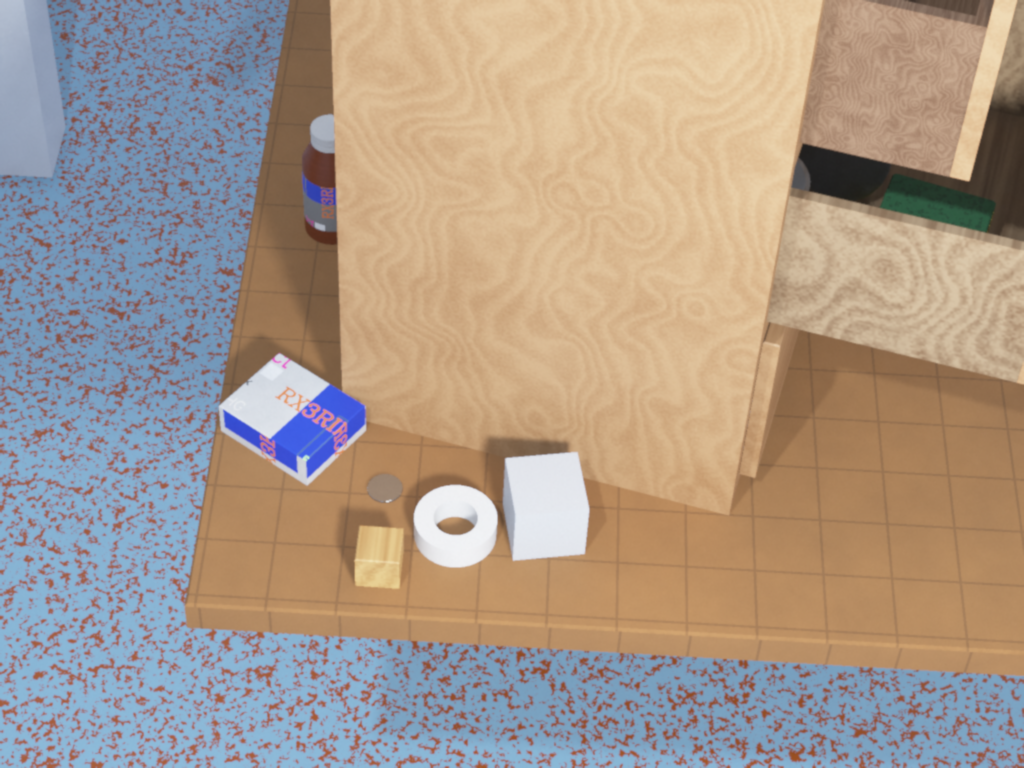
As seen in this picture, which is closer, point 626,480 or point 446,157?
point 446,157

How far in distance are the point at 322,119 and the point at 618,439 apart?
358mm

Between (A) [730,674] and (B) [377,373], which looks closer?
(B) [377,373]

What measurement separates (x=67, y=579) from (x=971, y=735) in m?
1.054

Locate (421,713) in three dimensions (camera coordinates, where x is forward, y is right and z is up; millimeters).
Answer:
(2482, -102, -370)

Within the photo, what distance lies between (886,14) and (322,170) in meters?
0.574

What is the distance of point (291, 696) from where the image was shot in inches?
98.06

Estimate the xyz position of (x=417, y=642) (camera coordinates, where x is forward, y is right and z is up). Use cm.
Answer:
(254.5, -10.9, -29.7)

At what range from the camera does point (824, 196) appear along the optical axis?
1.409 meters

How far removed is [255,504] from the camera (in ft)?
5.263

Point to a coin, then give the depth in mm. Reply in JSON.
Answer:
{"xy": [384, 488], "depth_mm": 1616}

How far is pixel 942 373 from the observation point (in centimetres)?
171.4

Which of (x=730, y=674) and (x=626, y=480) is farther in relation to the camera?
(x=730, y=674)

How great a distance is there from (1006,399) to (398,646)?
102.6cm

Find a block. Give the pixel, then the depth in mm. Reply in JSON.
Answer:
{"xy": [379, 557], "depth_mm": 1538}

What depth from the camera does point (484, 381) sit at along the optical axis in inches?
62.45

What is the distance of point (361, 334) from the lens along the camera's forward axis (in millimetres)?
1589

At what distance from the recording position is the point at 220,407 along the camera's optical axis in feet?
5.335

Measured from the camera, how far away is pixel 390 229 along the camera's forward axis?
4.922 ft
